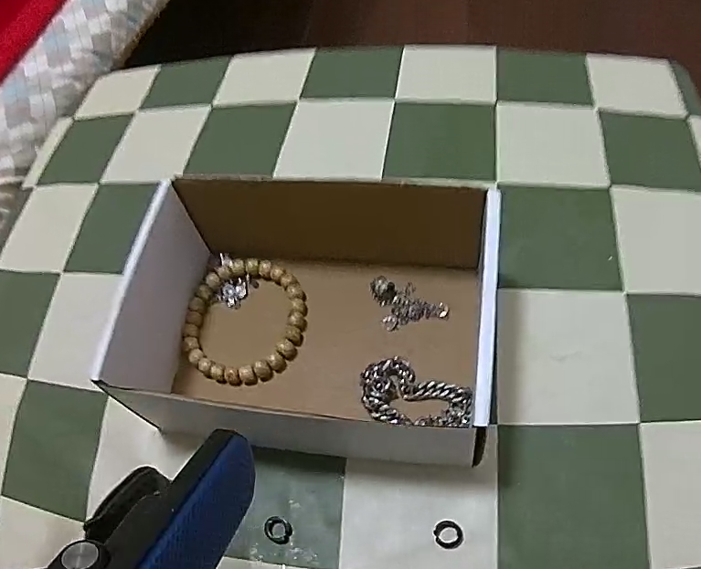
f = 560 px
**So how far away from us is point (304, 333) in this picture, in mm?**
About 301 mm

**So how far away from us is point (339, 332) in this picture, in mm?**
About 298 mm

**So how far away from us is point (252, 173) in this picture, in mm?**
About 369 mm

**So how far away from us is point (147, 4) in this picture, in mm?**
About 603 mm

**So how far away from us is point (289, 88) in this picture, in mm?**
About 410 mm

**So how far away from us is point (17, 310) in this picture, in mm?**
About 344 mm

